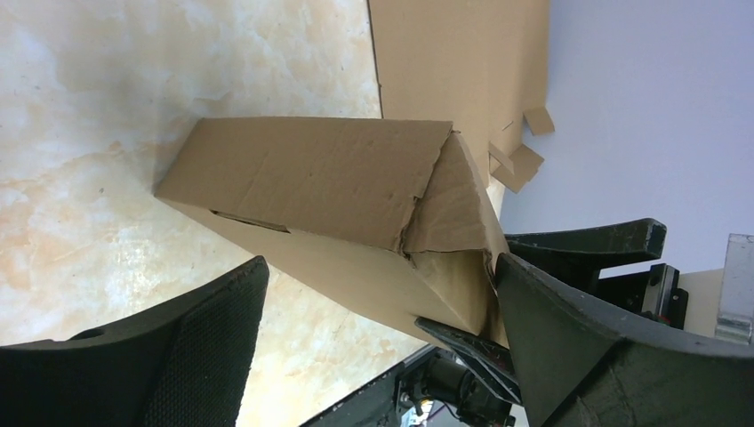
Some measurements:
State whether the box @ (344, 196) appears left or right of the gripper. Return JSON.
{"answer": "left"}

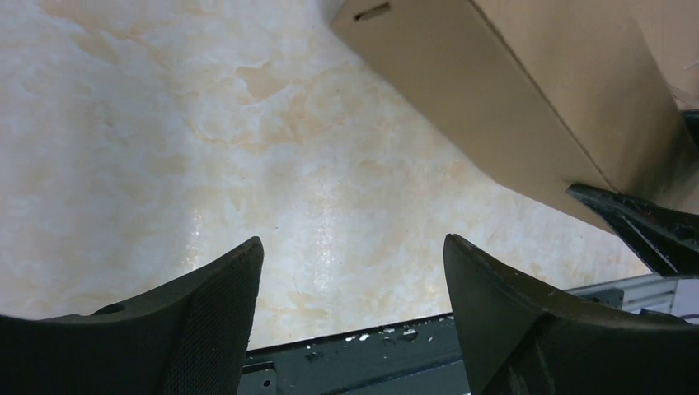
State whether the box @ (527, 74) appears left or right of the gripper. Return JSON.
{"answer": "right"}

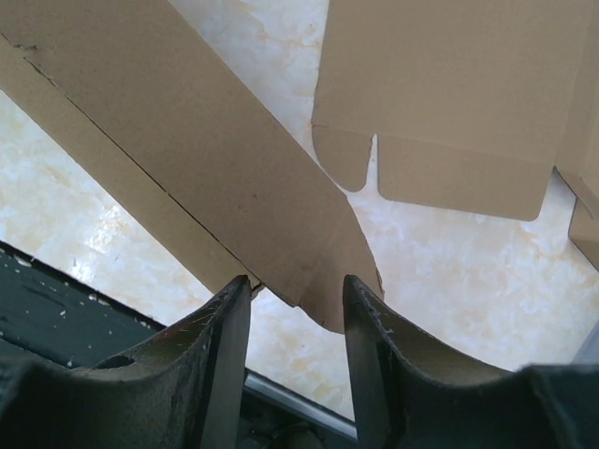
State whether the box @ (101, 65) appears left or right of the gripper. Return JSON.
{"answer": "left"}

